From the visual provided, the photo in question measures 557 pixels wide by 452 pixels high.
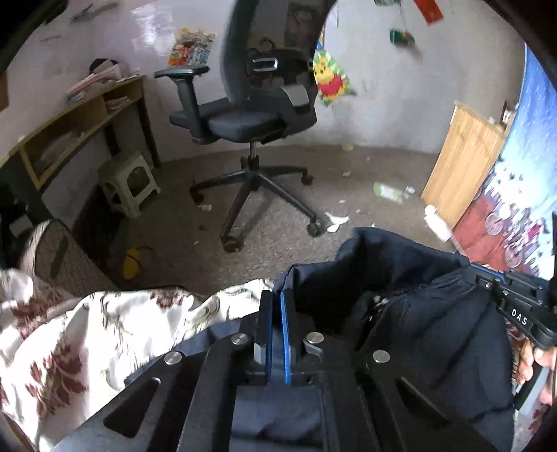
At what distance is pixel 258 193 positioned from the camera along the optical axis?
1.124m

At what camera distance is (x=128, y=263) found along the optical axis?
81.7 cm

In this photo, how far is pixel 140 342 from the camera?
0.215 meters

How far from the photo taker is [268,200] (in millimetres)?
1087

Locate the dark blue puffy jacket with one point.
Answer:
(411,313)

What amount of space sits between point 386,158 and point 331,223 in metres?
1.027

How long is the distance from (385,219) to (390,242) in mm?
958

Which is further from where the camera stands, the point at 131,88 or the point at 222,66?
the point at 131,88

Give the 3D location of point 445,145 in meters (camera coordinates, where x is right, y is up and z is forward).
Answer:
(0.994, 0.570, 0.856)

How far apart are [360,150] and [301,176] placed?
717 mm

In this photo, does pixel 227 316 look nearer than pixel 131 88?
Yes

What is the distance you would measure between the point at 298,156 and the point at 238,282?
1.008 m

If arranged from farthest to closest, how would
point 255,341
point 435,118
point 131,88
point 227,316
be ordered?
point 435,118, point 131,88, point 227,316, point 255,341

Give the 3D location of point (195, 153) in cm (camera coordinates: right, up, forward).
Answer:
(-59.3, 66.2, 141.5)

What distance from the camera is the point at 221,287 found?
0.772 m

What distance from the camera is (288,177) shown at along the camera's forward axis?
4.029 ft

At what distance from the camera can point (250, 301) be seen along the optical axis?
0.264 m

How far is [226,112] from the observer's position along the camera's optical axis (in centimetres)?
59.4

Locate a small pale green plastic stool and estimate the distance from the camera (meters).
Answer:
(128,181), 0.980 meters
